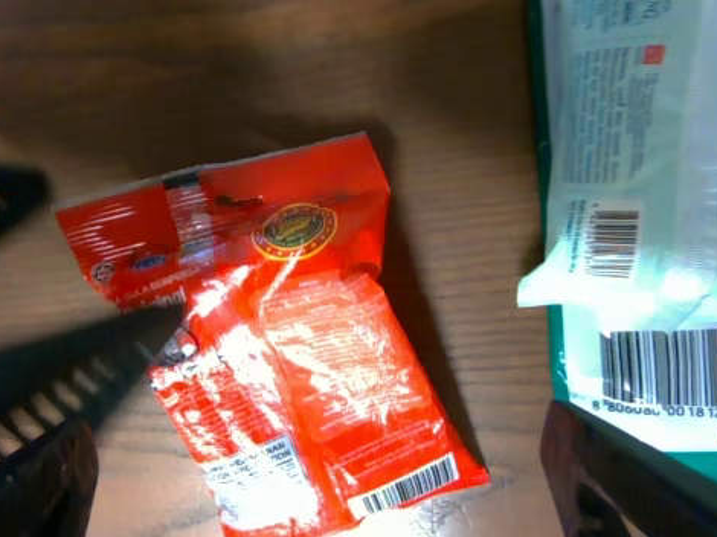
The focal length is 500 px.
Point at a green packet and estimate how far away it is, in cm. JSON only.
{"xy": [693, 388], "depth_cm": 17.2}
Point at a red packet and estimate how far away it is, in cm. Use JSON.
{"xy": [289, 379], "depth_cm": 17.5}
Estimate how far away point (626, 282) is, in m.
0.159
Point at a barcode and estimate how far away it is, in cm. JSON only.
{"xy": [662, 366], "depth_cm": 17.3}
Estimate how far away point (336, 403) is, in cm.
17.7
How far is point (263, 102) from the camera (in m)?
0.204
